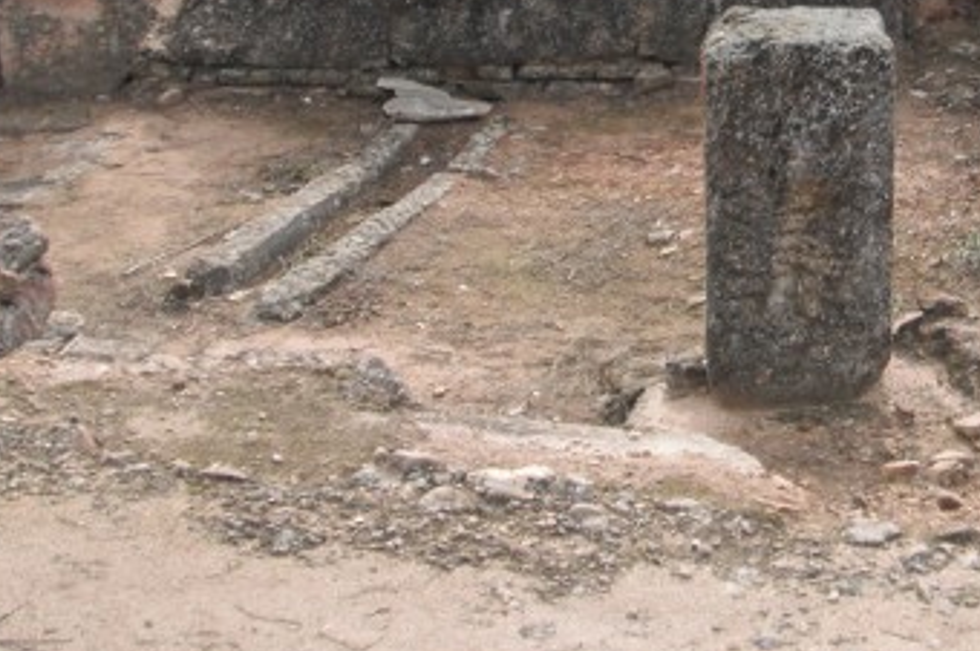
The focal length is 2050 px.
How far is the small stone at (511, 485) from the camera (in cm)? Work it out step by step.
Edge pixels: (468, 483), (554, 480)
Physical size ~ 18.2 cm
Apparent size = sqrt((554 - 468)**2 + (483 - 480)**2) = 86 px
Distance from the camera = focal length * physical size / apparent size = 2050 * 18.2 / 86 = 433.8 cm
